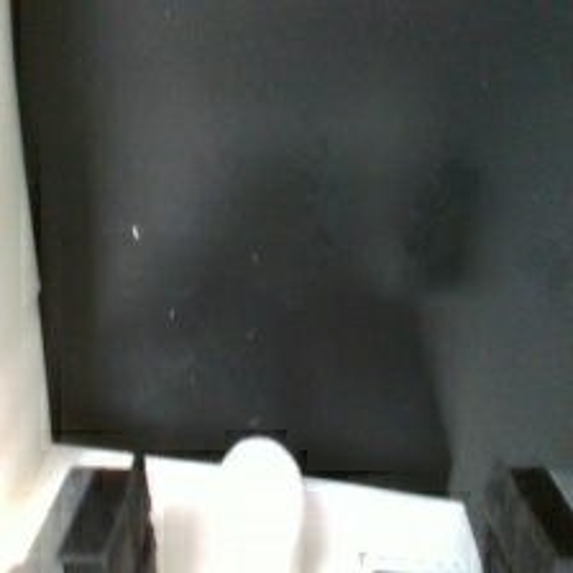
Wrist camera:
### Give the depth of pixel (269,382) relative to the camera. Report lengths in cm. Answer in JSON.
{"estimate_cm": 10.8}

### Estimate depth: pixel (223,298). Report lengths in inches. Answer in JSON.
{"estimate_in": 4.0}

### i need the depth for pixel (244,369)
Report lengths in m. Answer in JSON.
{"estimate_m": 0.107}

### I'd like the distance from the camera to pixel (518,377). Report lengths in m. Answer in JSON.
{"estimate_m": 0.108}

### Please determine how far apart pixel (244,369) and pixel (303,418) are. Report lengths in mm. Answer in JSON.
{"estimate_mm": 18}

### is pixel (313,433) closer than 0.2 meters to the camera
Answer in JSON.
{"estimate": true}

